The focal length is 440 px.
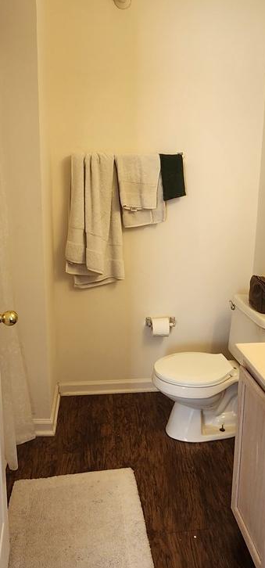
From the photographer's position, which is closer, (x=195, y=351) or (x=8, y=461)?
(x=8, y=461)

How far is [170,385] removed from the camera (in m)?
2.18

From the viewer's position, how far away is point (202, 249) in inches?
106

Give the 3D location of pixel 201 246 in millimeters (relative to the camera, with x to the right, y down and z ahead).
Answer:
(424, -235, 2681)

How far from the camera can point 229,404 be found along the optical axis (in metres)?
2.44

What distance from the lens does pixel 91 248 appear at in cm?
246

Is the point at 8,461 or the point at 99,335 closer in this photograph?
the point at 8,461

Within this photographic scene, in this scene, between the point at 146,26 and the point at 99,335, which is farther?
the point at 99,335

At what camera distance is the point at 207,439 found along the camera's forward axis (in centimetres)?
235

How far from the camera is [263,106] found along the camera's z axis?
2490 mm

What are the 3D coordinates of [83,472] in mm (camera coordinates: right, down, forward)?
(-227, 880, 2136)

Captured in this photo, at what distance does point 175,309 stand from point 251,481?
1380mm

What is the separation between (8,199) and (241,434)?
1466 millimetres

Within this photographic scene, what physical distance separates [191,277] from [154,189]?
613mm

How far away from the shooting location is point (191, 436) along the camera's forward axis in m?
2.35

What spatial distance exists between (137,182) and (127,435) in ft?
4.51

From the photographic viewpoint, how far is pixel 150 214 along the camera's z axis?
99.7 inches

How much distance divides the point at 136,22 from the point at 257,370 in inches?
76.9

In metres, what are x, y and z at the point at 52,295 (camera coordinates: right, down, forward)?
(-0.46, 0.06, 2.61)

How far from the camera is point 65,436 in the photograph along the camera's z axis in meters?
2.42

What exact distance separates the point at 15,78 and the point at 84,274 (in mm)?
1063
